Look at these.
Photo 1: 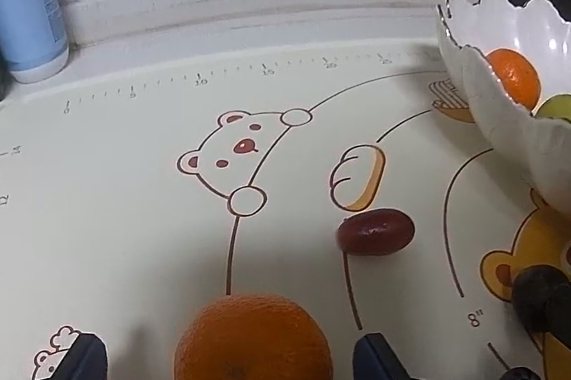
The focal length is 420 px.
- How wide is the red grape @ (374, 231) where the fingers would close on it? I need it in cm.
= 2
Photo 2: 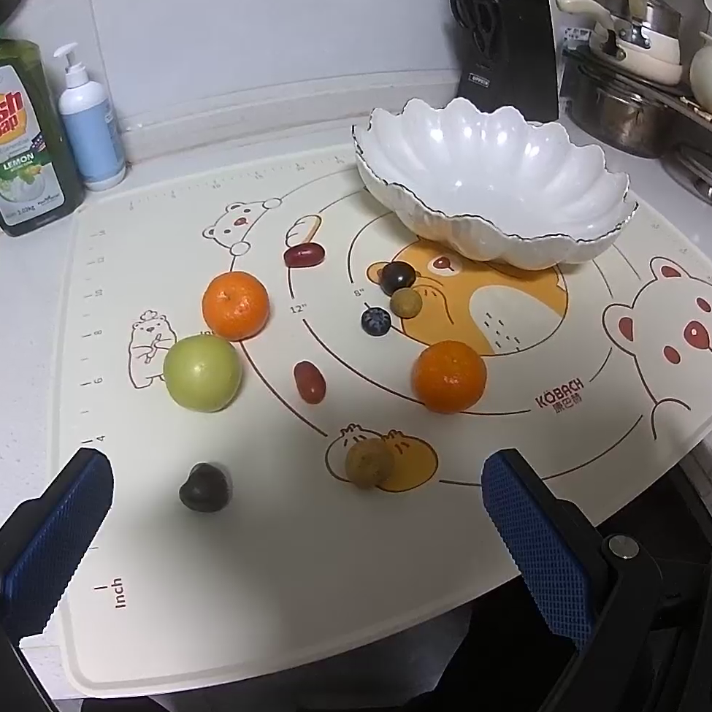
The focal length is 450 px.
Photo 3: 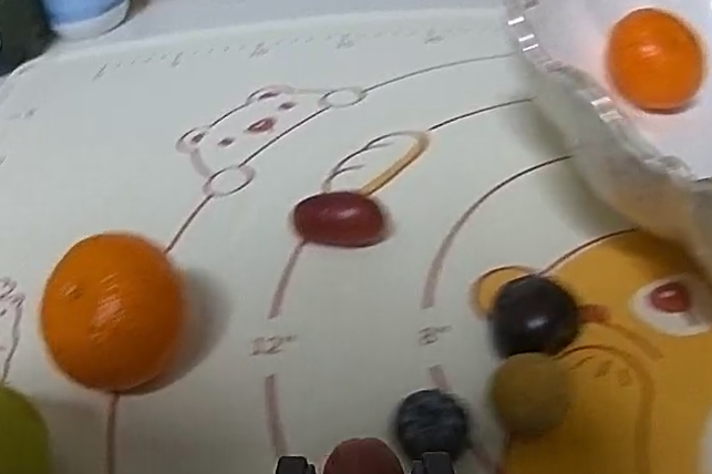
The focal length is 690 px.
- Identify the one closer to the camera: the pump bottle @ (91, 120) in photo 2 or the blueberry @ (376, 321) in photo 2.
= blueberry
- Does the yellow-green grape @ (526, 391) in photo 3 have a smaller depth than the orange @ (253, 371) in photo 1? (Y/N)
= N
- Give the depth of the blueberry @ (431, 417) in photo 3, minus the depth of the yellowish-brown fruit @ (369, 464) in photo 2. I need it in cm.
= -6
